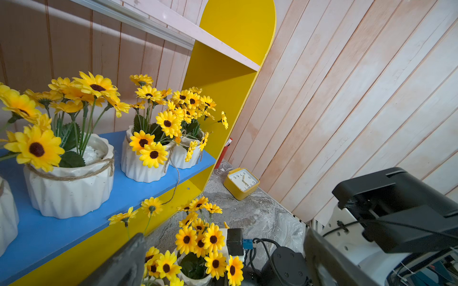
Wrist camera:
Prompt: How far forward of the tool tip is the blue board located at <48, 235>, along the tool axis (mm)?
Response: 65

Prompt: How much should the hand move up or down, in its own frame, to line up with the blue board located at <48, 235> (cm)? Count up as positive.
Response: -9.0

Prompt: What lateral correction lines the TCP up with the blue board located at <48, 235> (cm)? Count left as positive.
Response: 21.4

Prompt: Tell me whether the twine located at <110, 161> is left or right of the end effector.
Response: left

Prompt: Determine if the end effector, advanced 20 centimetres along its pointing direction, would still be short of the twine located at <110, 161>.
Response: no

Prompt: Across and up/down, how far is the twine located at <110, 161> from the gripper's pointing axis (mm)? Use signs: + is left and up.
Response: (159, -30)

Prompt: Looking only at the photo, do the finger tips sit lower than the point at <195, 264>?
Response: no

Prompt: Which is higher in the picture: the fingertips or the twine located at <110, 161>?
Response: the twine located at <110, 161>

